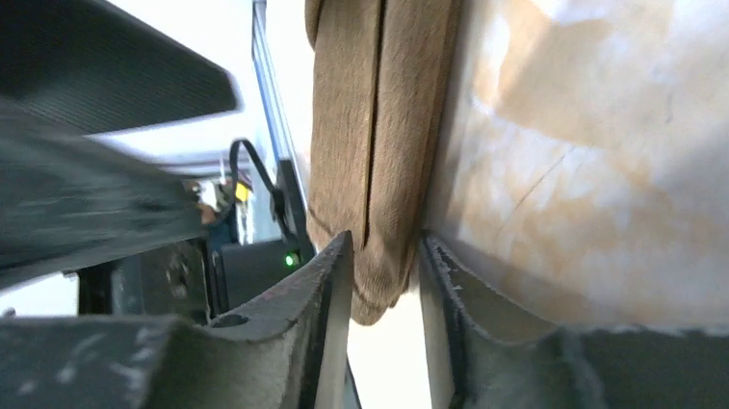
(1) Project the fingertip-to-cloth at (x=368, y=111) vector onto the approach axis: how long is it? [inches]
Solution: 1.3 in.
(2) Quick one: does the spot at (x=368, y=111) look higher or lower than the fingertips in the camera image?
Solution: Higher.
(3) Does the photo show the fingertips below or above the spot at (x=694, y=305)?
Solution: Above.
